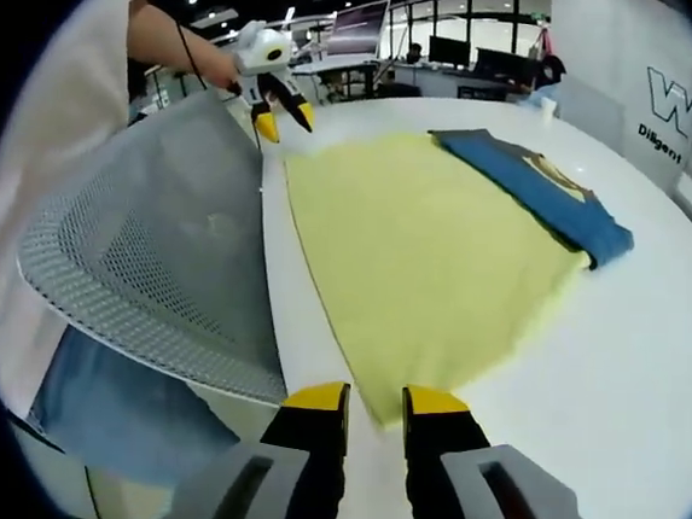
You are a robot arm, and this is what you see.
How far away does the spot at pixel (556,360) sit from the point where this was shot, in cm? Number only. 12.2
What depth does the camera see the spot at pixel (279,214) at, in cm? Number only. 27.4
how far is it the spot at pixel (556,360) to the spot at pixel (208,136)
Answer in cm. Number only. 42.4
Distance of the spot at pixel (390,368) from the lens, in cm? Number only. 14.3
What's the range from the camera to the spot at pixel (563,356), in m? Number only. 0.122
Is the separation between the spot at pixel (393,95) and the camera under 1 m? no
